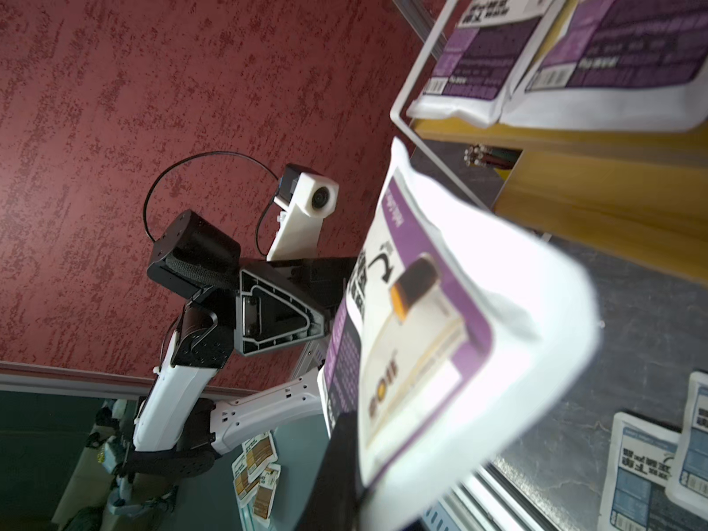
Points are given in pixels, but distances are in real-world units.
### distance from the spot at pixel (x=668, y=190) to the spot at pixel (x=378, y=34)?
677 mm

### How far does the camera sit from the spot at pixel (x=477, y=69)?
212 mm

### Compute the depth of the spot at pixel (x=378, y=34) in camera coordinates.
709 mm

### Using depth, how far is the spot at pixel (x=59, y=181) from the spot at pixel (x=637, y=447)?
892 mm

